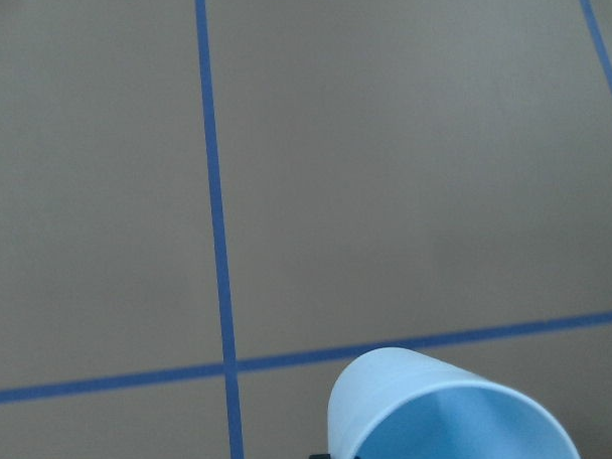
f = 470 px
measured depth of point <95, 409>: 14.4in
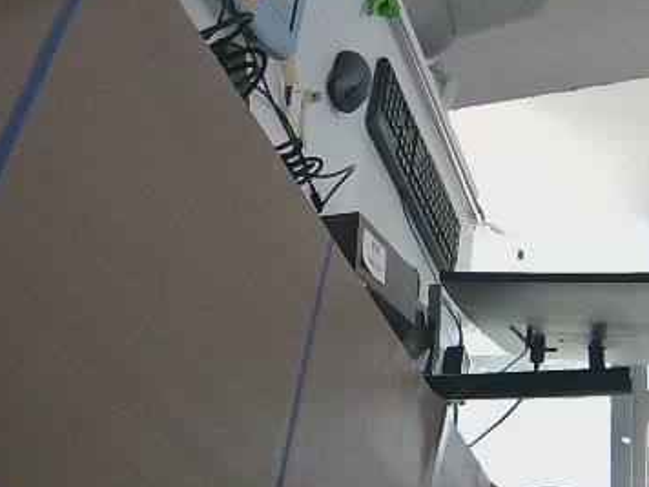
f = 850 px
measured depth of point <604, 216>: 111.6in
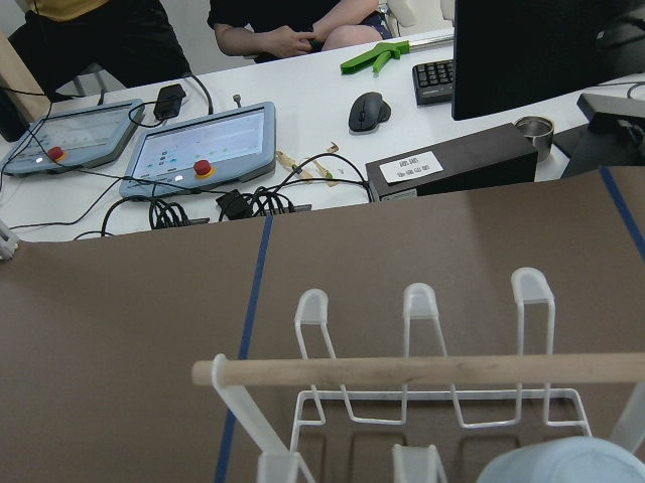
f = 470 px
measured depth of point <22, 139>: 43.3in
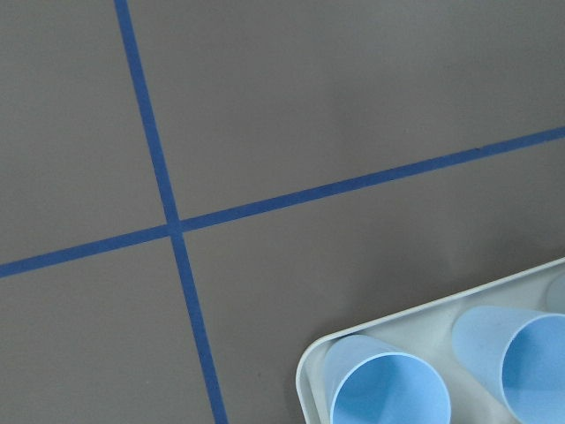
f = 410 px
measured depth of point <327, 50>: 13.5in
